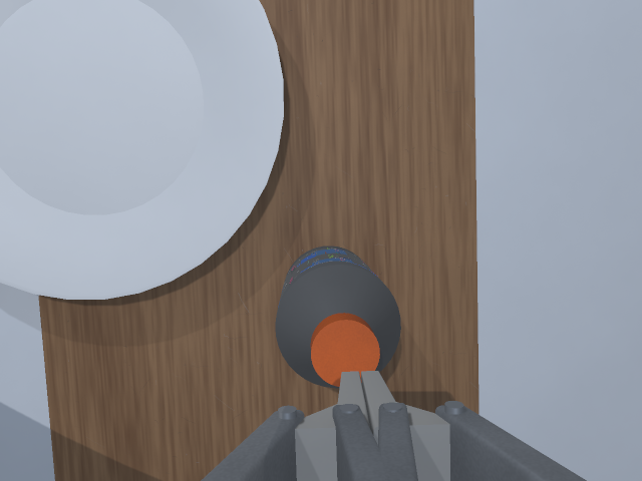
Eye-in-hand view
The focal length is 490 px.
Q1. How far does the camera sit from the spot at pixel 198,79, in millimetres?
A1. Around 340 millimetres

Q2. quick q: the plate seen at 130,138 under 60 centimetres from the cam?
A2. Yes

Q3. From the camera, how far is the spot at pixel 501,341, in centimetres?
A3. Around 37 centimetres

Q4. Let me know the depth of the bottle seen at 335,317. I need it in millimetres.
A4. Around 219 millimetres

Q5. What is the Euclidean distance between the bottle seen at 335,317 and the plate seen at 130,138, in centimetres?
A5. Around 21 centimetres

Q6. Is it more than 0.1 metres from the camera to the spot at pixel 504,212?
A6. Yes

